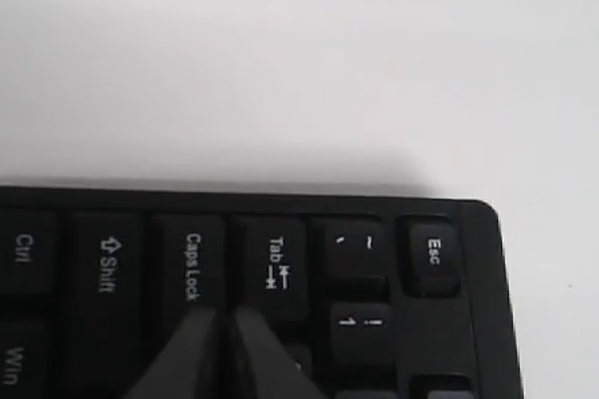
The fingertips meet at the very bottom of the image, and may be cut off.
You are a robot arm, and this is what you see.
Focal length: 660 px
Euclidean distance, fingertips → the key at (19, 238) in meters? 0.059
Given the gripper's current pointing direction, how far ahead of the fingertips is the keyboard at (40, 297) in meters? 0.027
can u tell if the keyboard at (40, 297) is left or right of gripper left
